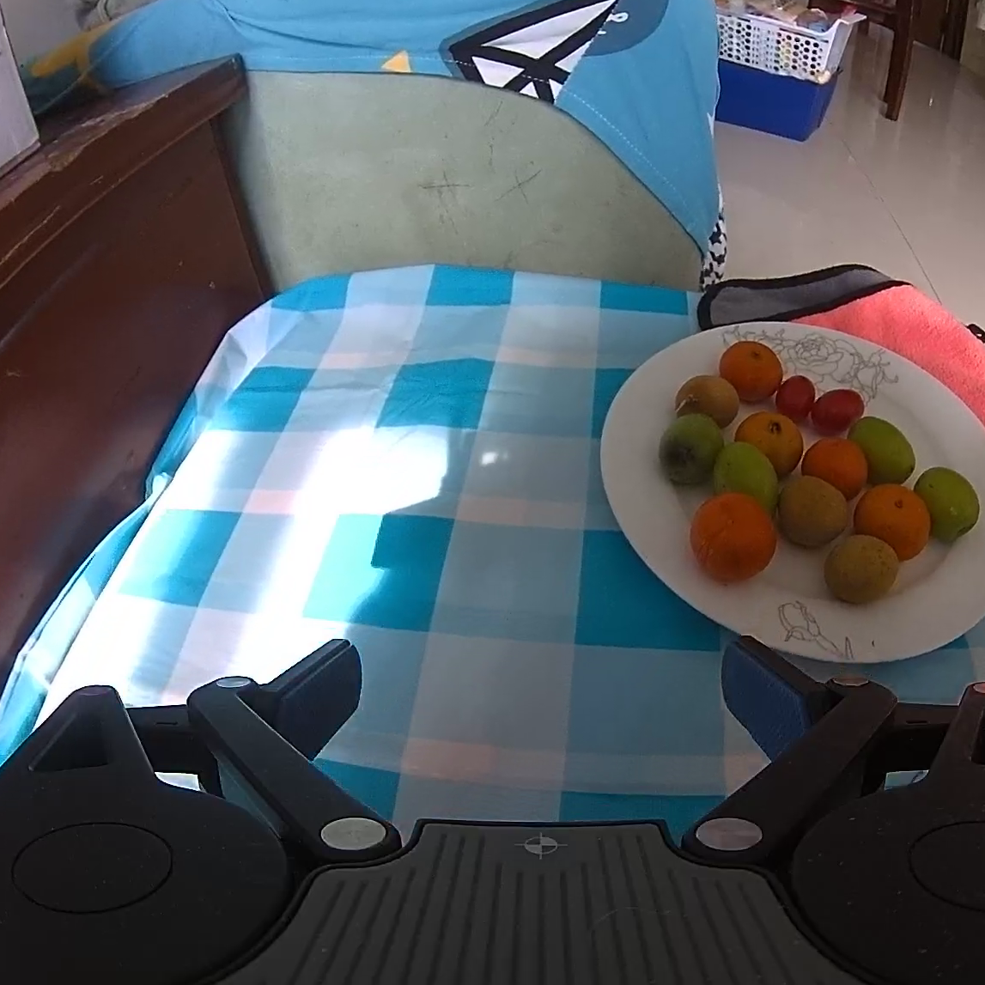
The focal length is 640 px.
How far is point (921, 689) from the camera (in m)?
0.211
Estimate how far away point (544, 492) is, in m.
0.290
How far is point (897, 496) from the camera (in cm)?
23.1
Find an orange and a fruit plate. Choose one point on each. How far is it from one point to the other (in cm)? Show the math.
Orange: pixel (730, 529), depth: about 22.6 cm
Fruit plate: pixel (945, 591), depth: about 22.5 cm
Gap across the image: about 10.1 cm
Depth gap = 22.6 - 22.5 = 0.1 cm
Straight-line distance = sqrt(gap across the image^2 + depth gap^2) = sqrt(10.1^2 + 0.1^2) = 10.1 cm
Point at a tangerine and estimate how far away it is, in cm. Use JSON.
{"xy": [749, 366], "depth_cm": 29.6}
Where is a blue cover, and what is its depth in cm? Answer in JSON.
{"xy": [592, 17], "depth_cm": 27.7}
